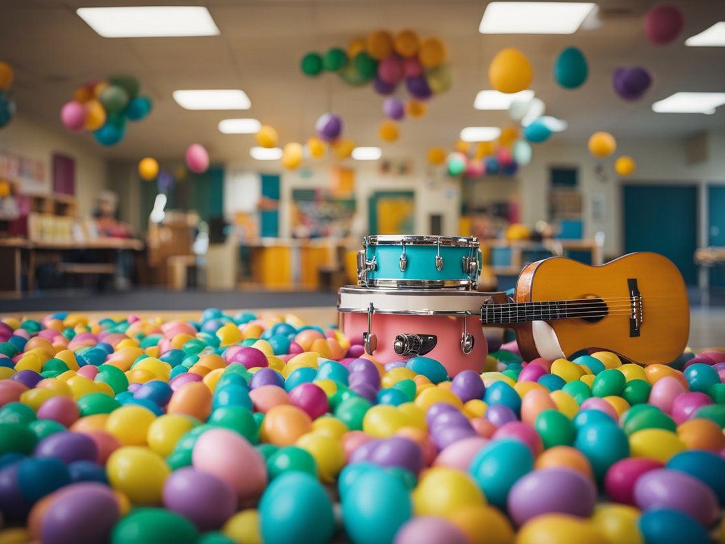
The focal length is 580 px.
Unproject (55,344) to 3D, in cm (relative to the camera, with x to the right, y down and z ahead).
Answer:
(-109, 26, 207)

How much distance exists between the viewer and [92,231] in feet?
28.2

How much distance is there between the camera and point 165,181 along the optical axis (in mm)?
10954

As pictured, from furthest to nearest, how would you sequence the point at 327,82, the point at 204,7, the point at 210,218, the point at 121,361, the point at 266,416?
the point at 210,218
the point at 327,82
the point at 204,7
the point at 121,361
the point at 266,416

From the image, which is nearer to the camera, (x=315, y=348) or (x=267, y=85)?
(x=315, y=348)

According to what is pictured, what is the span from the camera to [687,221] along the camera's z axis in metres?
10.3

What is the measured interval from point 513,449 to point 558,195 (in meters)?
10.3

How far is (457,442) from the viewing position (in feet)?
3.21

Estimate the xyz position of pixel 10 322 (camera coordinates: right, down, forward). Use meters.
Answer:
(-1.56, 0.22, 2.57)

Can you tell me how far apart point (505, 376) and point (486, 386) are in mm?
79

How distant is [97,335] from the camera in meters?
2.32

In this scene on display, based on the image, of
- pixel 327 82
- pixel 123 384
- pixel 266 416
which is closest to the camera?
pixel 266 416

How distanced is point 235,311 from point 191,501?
3526 mm

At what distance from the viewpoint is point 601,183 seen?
10353 millimetres

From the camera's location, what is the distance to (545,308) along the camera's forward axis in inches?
69.4

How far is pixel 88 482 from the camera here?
0.86m

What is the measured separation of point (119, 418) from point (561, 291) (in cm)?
137

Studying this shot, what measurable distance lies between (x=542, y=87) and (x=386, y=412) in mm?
6490

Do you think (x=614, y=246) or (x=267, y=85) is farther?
(x=614, y=246)

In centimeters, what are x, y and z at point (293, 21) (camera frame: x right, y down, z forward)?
(-58, -213, 494)

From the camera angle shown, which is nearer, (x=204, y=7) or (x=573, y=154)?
(x=204, y=7)

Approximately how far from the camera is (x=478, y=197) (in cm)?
1124

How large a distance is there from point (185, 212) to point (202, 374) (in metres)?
10.5
